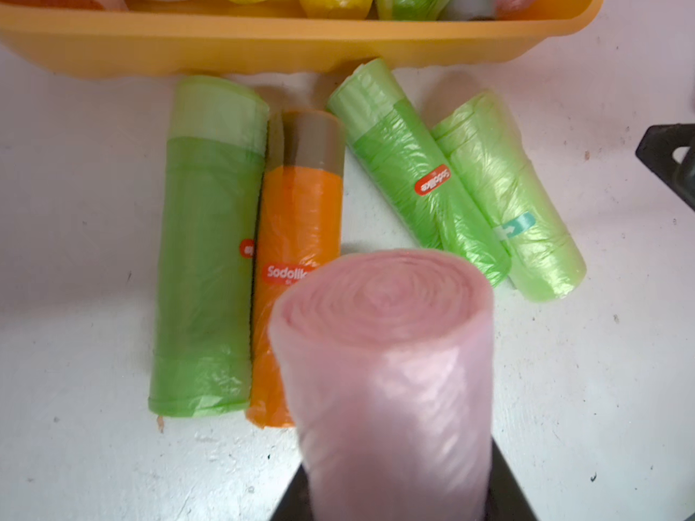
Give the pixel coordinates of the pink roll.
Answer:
(381, 367)

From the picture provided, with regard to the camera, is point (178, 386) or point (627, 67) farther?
point (627, 67)

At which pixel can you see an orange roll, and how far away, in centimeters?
(297, 256), 18.1 centimeters

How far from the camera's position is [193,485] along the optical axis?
0.675 feet

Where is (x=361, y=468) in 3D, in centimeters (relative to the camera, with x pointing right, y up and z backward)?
(0.3, -3.3, -6.3)

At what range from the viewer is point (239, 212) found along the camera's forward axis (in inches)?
7.15

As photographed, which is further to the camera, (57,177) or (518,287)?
(518,287)

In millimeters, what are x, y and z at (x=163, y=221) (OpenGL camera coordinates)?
(-86, 18, -186)

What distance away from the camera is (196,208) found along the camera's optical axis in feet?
0.58

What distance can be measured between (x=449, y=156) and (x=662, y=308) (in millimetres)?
267

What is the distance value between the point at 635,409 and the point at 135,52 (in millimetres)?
418

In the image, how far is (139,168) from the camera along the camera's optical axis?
0.20 meters

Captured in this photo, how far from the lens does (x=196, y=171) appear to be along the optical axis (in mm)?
177

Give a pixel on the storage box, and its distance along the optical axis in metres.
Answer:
(222,41), 0.151 metres

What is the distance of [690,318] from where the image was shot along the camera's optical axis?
31.4cm

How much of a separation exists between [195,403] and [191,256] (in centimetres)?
6.0

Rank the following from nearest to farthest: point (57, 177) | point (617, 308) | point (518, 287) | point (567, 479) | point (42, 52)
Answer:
point (42, 52)
point (57, 177)
point (518, 287)
point (567, 479)
point (617, 308)

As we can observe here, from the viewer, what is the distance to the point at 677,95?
1.060 feet

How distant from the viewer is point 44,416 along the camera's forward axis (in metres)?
0.19

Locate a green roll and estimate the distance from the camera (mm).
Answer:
(209, 245), 176 mm

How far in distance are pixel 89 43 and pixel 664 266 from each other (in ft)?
1.44
